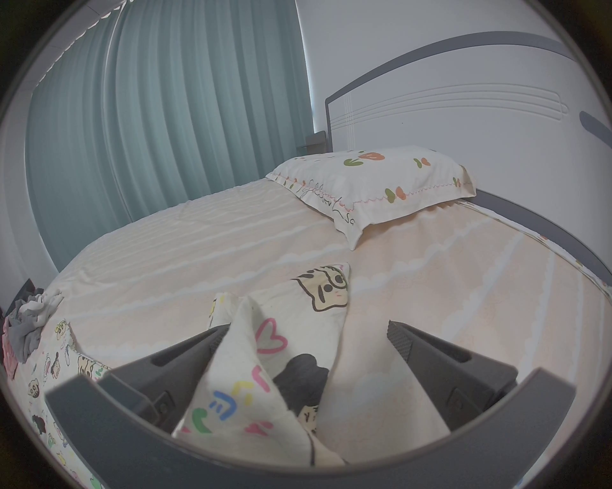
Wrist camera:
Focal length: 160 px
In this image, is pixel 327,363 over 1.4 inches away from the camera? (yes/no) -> Yes.
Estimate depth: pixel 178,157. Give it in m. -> It's roughly 0.916 metres from the lens.
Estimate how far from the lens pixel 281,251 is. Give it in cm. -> Roughly 21.9 centimetres.
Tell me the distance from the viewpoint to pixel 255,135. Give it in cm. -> Roughly 108.3 centimetres from the viewpoint.
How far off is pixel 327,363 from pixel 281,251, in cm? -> Estimated: 15.6 centimetres.
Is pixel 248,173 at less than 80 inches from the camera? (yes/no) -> Yes.
